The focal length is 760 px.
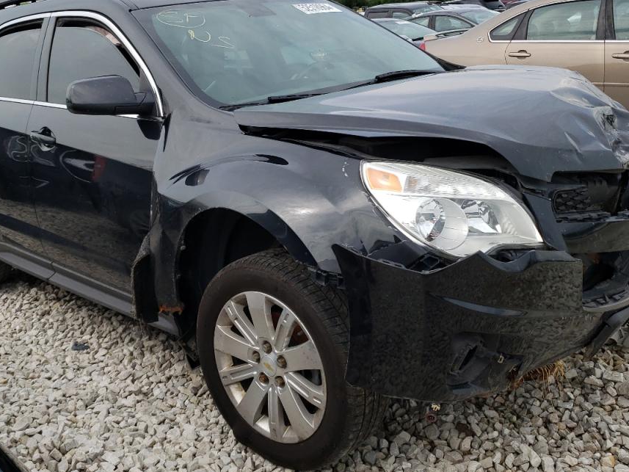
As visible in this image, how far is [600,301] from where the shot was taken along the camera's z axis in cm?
253

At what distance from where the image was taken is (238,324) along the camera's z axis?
2.77m

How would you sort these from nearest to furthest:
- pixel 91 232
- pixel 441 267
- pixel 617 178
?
pixel 441 267
pixel 617 178
pixel 91 232

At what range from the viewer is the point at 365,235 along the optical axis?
7.72 feet

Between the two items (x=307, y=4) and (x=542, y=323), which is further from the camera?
(x=307, y=4)

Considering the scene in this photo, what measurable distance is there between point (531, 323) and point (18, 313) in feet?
11.1

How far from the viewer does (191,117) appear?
9.78 feet

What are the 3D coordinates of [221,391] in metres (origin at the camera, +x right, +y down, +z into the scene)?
(-0.36, 0.60, 2.94)

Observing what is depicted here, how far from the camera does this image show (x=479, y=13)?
645 inches

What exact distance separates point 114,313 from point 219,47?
6.06 ft

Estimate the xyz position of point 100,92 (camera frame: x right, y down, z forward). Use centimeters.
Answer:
(-85, -57, 297)

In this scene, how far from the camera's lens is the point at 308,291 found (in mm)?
2498

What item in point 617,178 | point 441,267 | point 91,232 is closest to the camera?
point 441,267

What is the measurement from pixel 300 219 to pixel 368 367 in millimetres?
513

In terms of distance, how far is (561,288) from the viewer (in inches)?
92.2

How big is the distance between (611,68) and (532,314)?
6.14m

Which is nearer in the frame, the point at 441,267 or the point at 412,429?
the point at 441,267

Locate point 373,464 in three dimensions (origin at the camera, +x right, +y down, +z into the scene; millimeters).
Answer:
(219, 857, 2913)

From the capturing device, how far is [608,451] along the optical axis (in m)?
2.93

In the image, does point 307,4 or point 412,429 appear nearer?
point 412,429

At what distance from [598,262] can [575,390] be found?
87cm

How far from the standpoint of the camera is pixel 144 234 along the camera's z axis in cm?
317

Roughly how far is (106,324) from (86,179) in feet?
3.95
